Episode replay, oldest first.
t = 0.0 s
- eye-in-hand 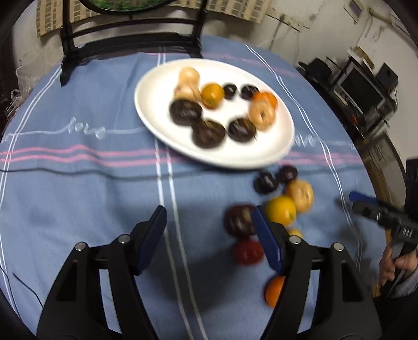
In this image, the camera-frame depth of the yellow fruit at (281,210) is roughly 15.5 centimetres.
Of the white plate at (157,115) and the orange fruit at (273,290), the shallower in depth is the orange fruit.
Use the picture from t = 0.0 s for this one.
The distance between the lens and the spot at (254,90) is 26.0 centimetres.
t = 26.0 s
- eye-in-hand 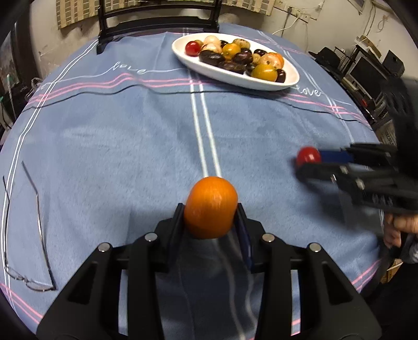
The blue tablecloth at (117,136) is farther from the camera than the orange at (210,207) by 5.7 centimetres.
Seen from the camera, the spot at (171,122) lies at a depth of 17.3 centimetres.
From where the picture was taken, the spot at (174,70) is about 23.5 centimetres away.
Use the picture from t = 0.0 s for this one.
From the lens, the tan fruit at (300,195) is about 17.5 centimetres away.
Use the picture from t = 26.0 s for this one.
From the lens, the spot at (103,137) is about 14.8 centimetres away.
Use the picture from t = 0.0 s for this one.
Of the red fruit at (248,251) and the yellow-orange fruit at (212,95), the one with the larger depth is the yellow-orange fruit.
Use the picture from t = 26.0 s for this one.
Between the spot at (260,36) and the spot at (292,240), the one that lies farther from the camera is the spot at (260,36).
